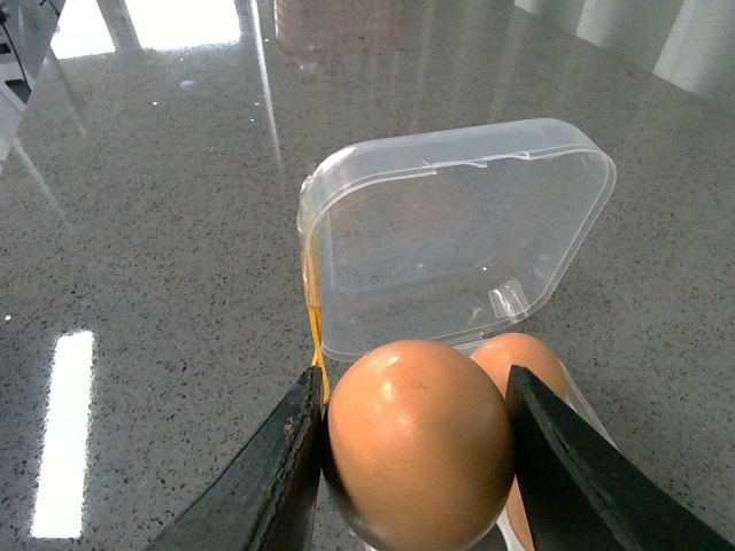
distance from camera to the surface at (445, 420) in inches? Leave out the unit.
3.3
distance from camera to the surface at (68, 277) in inches? Leave out the unit.
11.6
distance from camera to the surface at (679, 300) in inches? Leave out the unit.
11.0
distance from camera to the surface at (706, 295) in inches? Leave out the unit.
11.1
distance from camera to the surface at (129, 70) in inches? Leave out the unit.
21.5
distance from camera to the surface at (701, 23) in inches? Leave out the unit.
18.9
